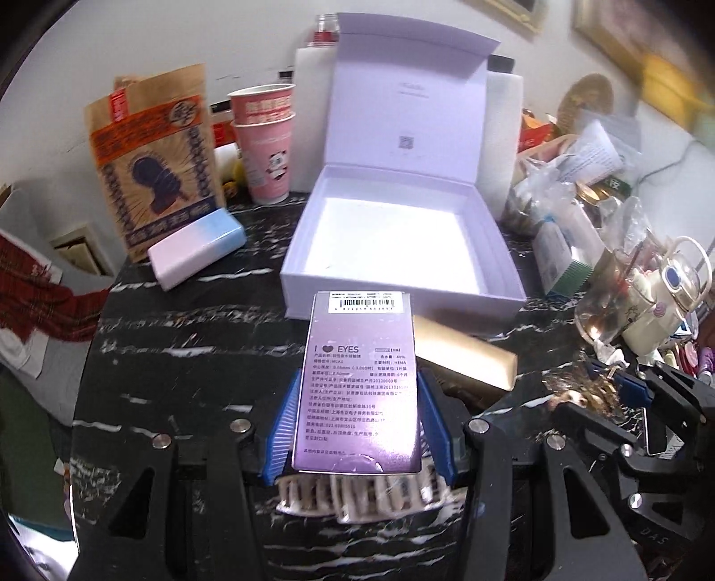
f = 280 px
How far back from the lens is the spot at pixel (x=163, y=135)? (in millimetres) 214 millimetres
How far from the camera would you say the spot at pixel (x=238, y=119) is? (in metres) 0.272 metres
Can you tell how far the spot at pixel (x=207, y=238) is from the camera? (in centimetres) 28.5 centimetres
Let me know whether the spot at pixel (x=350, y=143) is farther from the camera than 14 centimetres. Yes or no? yes
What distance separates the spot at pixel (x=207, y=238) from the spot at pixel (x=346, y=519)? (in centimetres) 31.1 centimetres
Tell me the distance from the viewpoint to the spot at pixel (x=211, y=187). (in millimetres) 302 millimetres
